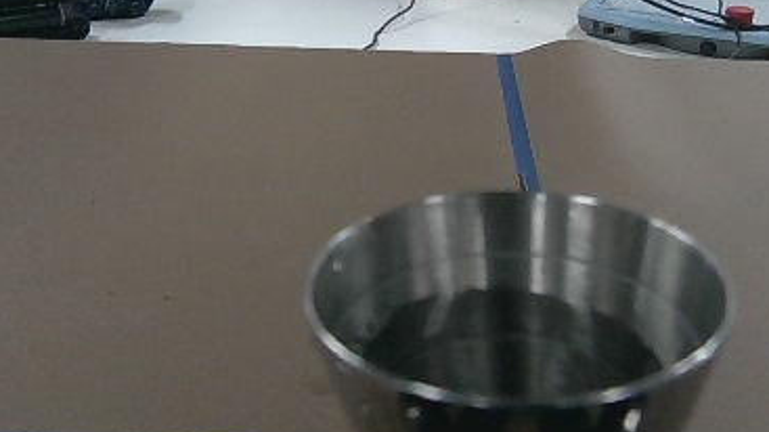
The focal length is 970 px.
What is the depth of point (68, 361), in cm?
32.8
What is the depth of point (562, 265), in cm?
13.2
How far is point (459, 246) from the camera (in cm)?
13.2
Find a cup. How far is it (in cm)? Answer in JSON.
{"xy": [518, 378], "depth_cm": 12.8}
